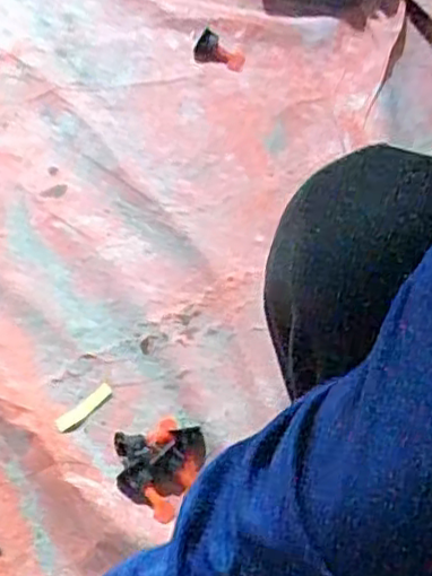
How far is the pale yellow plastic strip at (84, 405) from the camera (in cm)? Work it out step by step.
Opposite edges: (58, 430), (112, 388)
Real size ≈ 6.3 cm
Size in pixels = √((112 − 58)² + (430 − 388)²) = 68 px
Focal length ≈ 750 px
Depth = focal length × real size / size in pixels = 750 × 6.3 / 68 = 69.5 cm
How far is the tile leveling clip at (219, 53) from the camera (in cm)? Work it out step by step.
Opposite edges: (198, 38), (240, 71)
Real size ≈ 6.3 cm
Size in pixels = √((240 − 198)² + (71 − 38)²) = 53 px
Depth = focal length × real size / size in pixels = 750 × 6.3 / 53 = 89.2 cm
